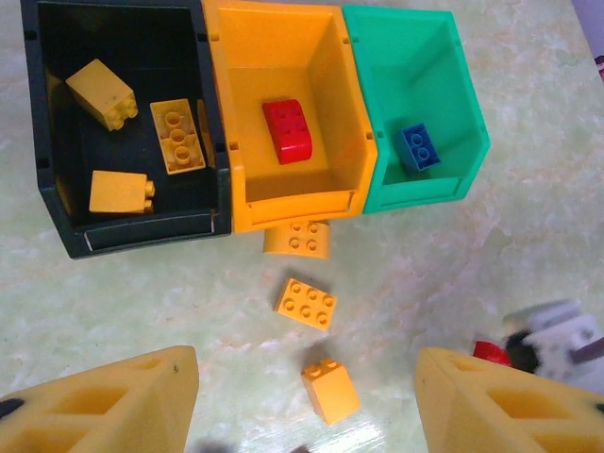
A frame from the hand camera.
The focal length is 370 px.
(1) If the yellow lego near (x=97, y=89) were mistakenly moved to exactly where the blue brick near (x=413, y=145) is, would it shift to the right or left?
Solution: right
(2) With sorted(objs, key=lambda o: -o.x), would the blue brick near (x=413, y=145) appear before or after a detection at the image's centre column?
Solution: before
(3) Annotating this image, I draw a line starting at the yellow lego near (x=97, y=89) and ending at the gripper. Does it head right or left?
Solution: right
